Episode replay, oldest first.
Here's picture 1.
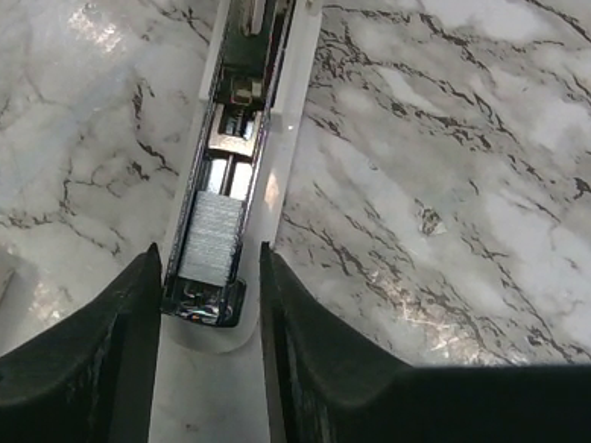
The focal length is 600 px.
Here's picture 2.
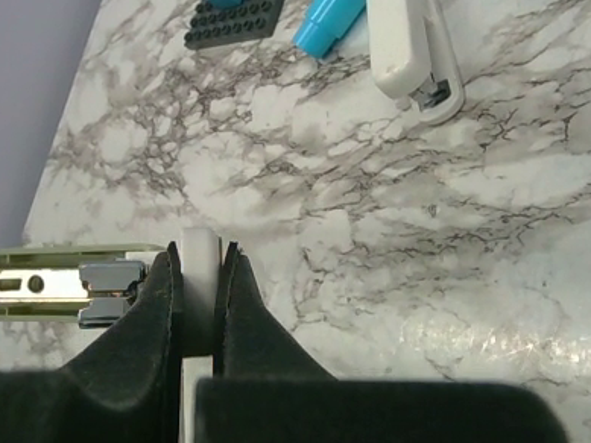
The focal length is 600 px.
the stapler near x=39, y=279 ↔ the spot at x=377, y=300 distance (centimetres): 18.5
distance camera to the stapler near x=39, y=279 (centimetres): 22.2
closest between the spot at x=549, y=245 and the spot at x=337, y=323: spot at x=549, y=245
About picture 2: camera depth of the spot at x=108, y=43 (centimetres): 75.5
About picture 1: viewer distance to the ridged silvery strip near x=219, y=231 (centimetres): 14.7
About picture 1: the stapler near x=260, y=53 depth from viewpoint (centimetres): 13.8
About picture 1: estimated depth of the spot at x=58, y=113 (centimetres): 17.3
